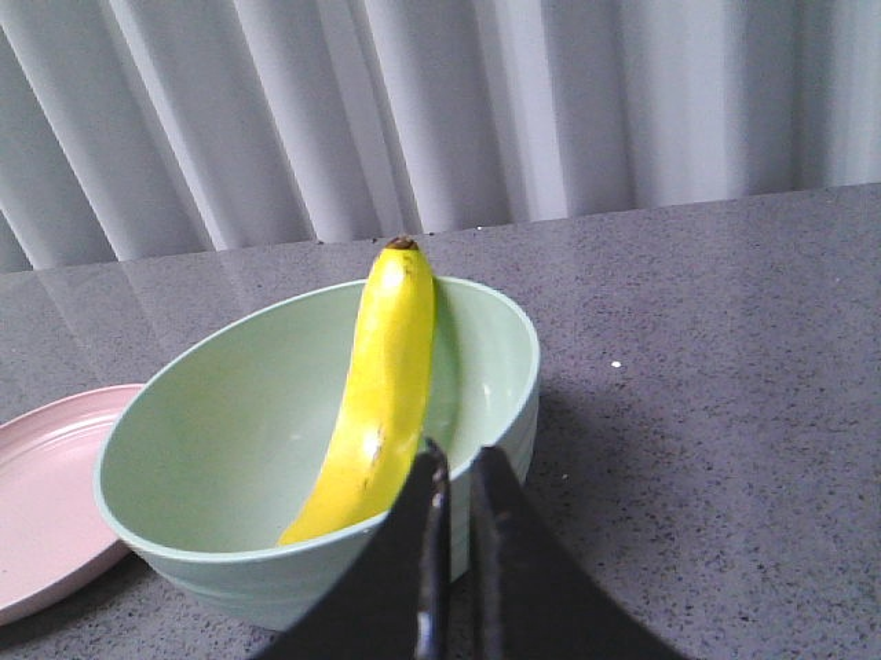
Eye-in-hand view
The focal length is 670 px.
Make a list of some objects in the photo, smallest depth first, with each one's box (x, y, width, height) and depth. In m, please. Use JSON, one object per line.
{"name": "yellow banana", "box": [278, 236, 157, 308], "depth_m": 0.328}
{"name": "light green bowl", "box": [95, 278, 445, 352], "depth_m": 0.342}
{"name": "pink plate", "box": [0, 385, 142, 241], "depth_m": 0.396}

